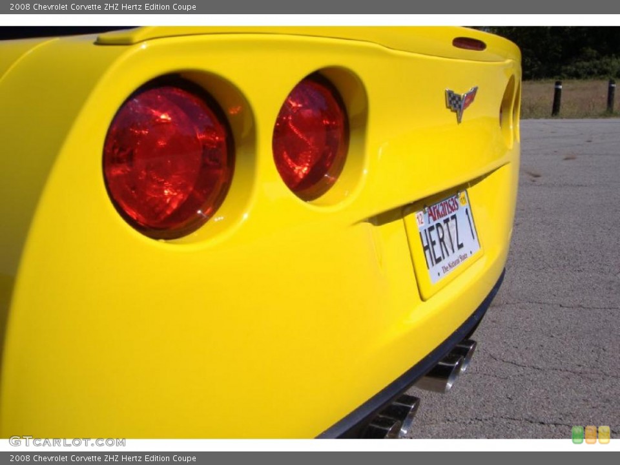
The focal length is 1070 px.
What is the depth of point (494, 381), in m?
2.256
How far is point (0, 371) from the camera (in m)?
1.220
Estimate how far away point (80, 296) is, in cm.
121.9
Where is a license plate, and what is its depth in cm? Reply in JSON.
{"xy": [447, 235], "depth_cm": 176.9}
